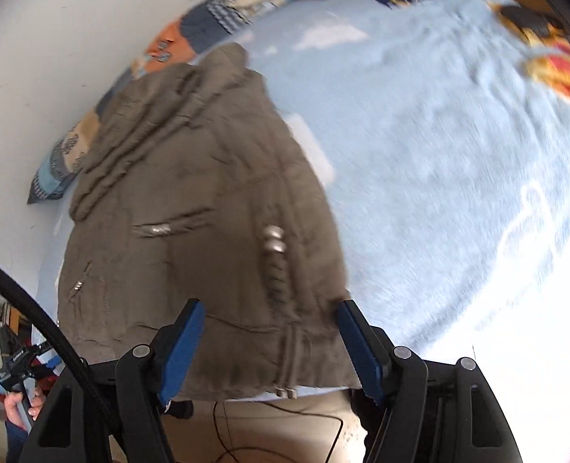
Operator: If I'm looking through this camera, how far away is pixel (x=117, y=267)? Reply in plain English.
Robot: Measured from the camera, pixel (x=117, y=267) is 9.0 inches away.
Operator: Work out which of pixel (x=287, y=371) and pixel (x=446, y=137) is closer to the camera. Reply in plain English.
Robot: From the camera's viewpoint, the closer of pixel (x=287, y=371) and pixel (x=446, y=137) is pixel (x=287, y=371).
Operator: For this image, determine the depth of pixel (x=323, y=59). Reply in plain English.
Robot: From the viewpoint of this photo, pixel (x=323, y=59) is 10.7 inches away.
